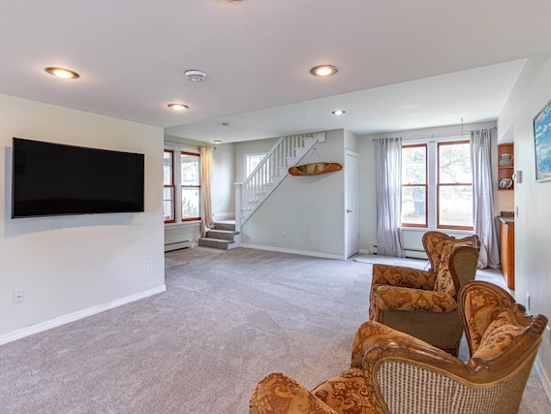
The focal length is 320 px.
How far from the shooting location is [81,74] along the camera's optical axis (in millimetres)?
2250

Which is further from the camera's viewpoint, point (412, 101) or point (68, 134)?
point (412, 101)

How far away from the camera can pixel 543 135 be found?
205cm

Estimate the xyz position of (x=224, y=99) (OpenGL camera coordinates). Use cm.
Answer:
(-47, 97, -289)

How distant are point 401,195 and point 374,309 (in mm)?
4211

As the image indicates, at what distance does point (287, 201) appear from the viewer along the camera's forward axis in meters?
6.67

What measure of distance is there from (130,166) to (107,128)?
0.46 meters

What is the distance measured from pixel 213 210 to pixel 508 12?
7115 millimetres

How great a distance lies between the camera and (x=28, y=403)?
192 centimetres

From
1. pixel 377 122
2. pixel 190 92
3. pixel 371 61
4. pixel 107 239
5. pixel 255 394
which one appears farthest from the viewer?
pixel 377 122

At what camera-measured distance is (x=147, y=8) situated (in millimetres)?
1459

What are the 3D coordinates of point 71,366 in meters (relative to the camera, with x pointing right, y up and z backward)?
(-1.52, -1.18, -2.35)

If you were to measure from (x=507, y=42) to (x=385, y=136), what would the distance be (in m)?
4.40

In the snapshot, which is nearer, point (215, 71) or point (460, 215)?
point (215, 71)

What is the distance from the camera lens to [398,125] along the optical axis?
5544 mm

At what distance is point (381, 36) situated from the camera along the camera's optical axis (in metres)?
1.76

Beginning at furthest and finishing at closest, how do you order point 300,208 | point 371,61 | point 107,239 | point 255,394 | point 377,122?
point 300,208, point 377,122, point 107,239, point 371,61, point 255,394

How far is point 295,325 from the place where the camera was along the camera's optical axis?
3.09 metres

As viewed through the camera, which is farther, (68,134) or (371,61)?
(68,134)

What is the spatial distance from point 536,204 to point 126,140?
3.91 metres

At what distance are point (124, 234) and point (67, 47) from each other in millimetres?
2277

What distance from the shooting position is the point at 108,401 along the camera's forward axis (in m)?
1.95

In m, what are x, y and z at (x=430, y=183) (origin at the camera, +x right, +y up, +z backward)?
(2.84, 0.42, -5.92)
